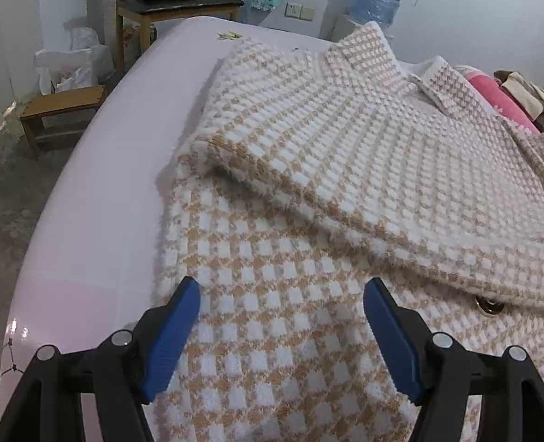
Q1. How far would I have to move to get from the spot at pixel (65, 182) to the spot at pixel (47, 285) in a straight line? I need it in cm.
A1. about 7.3 centimetres

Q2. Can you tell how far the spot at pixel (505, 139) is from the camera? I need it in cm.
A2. about 30.1 centimetres

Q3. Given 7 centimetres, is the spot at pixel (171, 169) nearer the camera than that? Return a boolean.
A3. false

